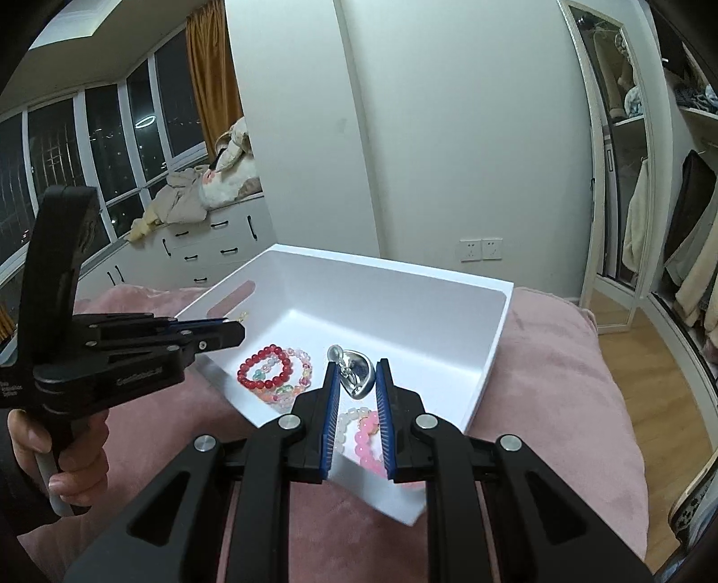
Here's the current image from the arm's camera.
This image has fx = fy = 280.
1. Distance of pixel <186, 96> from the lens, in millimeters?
1435 mm or so.
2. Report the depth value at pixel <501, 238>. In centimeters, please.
Its depth is about 95.8 cm.
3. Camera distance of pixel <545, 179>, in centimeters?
77.5 cm, roughly.
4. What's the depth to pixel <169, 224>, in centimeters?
142.2 cm.
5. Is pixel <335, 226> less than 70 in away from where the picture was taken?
yes
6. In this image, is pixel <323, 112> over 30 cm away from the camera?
yes
